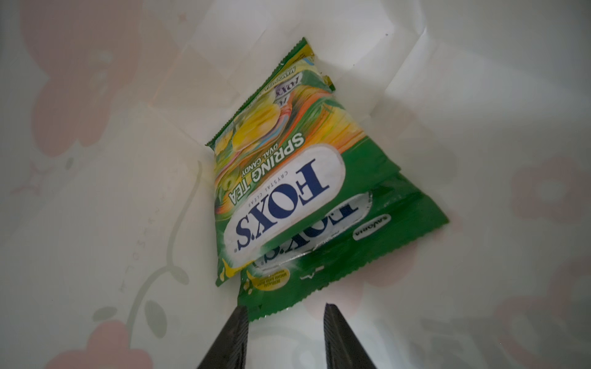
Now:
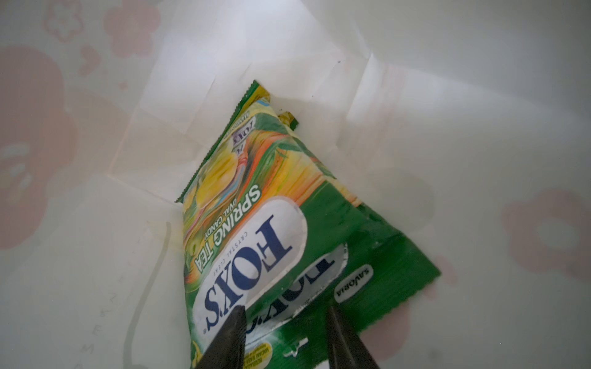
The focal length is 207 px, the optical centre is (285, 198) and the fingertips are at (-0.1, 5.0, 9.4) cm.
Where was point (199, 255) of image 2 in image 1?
[235, 189]
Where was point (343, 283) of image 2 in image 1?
[362, 227]
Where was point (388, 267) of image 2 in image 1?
[404, 217]
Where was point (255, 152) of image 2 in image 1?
[300, 104]
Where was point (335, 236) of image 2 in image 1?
[370, 181]
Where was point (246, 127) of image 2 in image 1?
[290, 82]
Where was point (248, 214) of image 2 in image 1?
[290, 157]
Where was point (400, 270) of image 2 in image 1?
[414, 219]
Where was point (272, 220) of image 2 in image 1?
[314, 163]
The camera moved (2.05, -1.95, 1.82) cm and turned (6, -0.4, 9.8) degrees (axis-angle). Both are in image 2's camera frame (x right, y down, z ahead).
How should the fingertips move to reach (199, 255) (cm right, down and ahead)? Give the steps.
In image 1: (235, 189)
Lens distortion: small
Corrected for the turn = (235, 189) rotated by (-6, 0.4, -9.8) degrees = (237, 219)
Parallax in x = 237 − 199 = 38 px
Pixels from centre = 237 − 285 = -48 px
Depth = (focal length × move right − pixels from centre × move ahead) / parallax = (207 × 2.05 − (-48) × 1.82) / 38 = (424.35 − (-87.36)) / 38 = 511.71 / 38 = 13.5 cm
Right of the camera ≈ -5.5 cm
Down from the camera ≈ 3.4 cm
From the fingertips = (right, down, depth) − fingertips = (-5.5, 3.4, 13.5) − (-0.1, 5.0, 9.4) = (-5.4, -1.6, 4.1) cm
If I closed now, would that point be between the fingertips? no
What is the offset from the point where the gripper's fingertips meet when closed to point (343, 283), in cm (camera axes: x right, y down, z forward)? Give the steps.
In image 1: (362, 227)
Lens distortion: small
Corrected for the turn = (362, 227) rotated by (-6, 0.4, -9.8) degrees = (371, 235)
Parallax in y = 235 − 283 = -48 px
Pixels from centre = 235 − 198 = 37 px
Depth = (focal length × move down − pixels from centre × move ahead) / parallax = (207 × (-1.95) − 37 × 1.82) / (-48) = (-403.65 − 67.34) / (-48) = -470.99 / (-48) = 9.8 cm
Right of the camera ≈ 2.8 cm
Down from the camera ≈ 3.8 cm
From the fingertips = (right, down, depth) − fingertips = (2.8, 3.8, 9.8) − (-0.1, 5.0, 9.4) = (2.9, -1.2, 0.4) cm
If I closed now, would that point be between the fingertips? maybe
